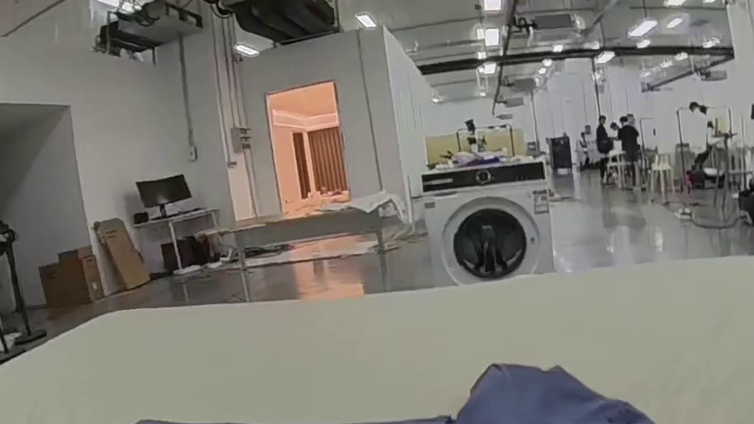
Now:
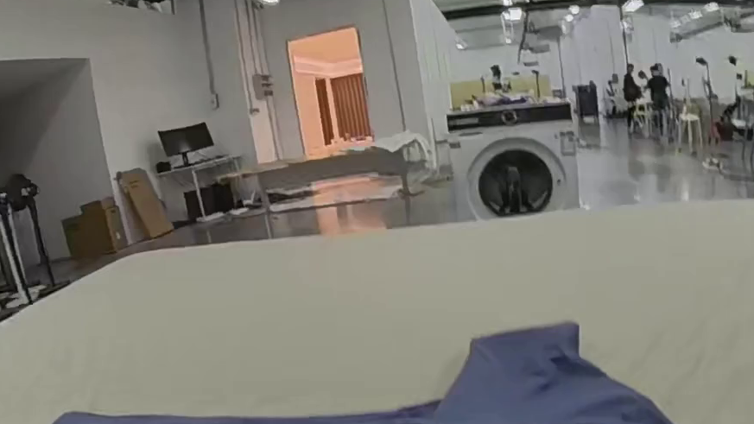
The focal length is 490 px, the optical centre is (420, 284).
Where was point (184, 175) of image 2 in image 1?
[161, 227]
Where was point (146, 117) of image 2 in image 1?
[125, 166]
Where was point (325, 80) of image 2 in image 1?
[302, 133]
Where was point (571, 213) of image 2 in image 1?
[551, 276]
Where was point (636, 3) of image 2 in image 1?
[607, 54]
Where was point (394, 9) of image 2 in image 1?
[371, 64]
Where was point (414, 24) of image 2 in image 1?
[390, 78]
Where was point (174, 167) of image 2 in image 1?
[151, 218]
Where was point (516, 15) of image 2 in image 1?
[491, 69]
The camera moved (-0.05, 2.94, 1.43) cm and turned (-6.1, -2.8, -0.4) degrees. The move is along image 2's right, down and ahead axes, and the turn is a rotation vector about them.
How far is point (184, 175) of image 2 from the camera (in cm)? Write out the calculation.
Same point in image 1: (161, 227)
Lens distortion: too large to triangulate
Estimated depth ≈ 600.7 cm
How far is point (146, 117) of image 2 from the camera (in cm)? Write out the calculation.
Same point in image 1: (125, 166)
Lens distortion: too large to triangulate
Estimated depth ≈ 550.6 cm
